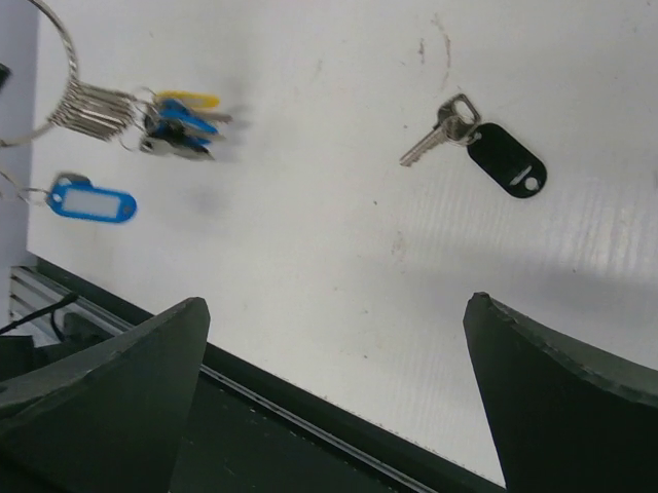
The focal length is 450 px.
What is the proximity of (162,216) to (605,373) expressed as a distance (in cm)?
40.8

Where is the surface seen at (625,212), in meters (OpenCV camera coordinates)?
(0.135, -0.016, 0.197)

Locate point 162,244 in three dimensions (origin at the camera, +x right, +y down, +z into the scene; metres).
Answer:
(-0.159, -0.001, 0.427)

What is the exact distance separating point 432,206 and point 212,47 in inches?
9.79

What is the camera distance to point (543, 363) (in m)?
0.092

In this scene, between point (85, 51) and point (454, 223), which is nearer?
point (454, 223)

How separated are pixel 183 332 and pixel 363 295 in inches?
6.79

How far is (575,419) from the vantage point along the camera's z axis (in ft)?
0.260

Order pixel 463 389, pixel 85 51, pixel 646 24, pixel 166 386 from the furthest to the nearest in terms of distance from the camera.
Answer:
pixel 85 51
pixel 463 389
pixel 646 24
pixel 166 386

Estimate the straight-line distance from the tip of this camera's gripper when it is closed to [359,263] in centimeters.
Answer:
14.0

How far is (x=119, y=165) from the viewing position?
476 millimetres

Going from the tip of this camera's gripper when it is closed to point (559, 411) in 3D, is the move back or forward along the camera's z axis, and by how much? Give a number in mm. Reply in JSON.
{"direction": "back", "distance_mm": 64}

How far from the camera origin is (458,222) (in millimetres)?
246

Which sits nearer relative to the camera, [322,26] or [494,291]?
[494,291]

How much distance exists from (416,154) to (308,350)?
154 mm

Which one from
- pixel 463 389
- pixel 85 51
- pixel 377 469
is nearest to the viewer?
pixel 463 389

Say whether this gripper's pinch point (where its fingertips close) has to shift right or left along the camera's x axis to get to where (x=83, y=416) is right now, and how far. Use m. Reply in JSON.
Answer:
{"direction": "left", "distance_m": 0.045}

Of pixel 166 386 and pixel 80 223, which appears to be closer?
pixel 166 386

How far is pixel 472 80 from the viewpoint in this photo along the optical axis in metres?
0.241

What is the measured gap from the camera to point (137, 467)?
97 mm

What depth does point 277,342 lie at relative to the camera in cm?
33.4

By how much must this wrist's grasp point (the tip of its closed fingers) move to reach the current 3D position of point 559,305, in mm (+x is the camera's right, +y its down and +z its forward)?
(111, 10, 65)

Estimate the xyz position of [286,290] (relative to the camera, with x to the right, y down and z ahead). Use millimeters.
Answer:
(-31, 32, 328)

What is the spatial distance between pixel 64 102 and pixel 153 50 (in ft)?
0.674

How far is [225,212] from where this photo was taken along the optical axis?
0.369 m

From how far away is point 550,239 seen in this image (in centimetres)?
21.7
